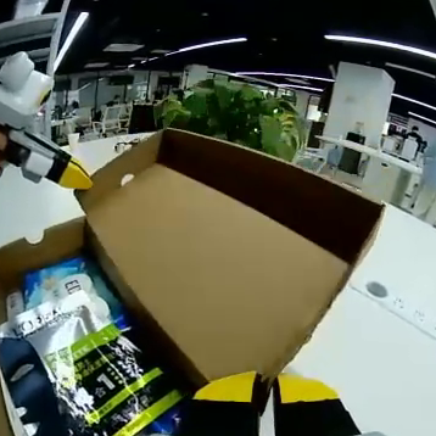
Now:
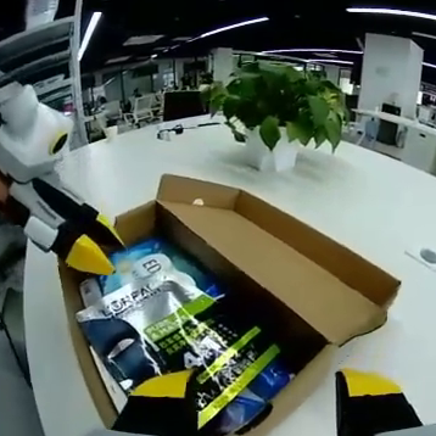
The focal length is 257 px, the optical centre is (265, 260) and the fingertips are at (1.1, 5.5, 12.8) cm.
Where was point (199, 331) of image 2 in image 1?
[96, 366]
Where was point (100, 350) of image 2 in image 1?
[5, 371]
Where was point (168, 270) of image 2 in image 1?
[87, 293]
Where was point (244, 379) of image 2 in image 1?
[134, 426]
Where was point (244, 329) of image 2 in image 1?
[143, 369]
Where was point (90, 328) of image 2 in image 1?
[0, 346]
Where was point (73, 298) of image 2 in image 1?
out of view
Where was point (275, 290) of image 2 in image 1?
[172, 330]
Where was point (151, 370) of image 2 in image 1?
[45, 402]
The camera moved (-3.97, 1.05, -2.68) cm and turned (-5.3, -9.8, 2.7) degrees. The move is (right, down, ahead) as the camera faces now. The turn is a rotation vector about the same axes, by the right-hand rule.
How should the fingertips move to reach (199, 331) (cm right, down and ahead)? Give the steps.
Match in image 1: (96, 366)
Lens distortion: too large to triangulate
Depth ≈ 20.3 cm
Right of the camera ≈ -5.5 cm
Down from the camera ≈ 5.9 cm
Offset = (right, down, depth) - fingertips = (-5.5, 5.9, 20.3) - (1.1, 5.5, 12.8) = (-6.6, 0.4, 7.5) cm
Between the fingers? no
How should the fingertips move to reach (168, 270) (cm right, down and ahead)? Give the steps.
Match in image 1: (87, 293)
Lens distortion: too large to triangulate
Depth ≈ 28.8 cm
Right of the camera ≈ -11.4 cm
Down from the camera ≈ 1.2 cm
Offset = (right, down, depth) - fingertips = (-11.4, 1.2, 28.8) - (1.1, 5.5, 12.8) = (-12.5, -4.3, 16.0) cm
Between the fingers? no
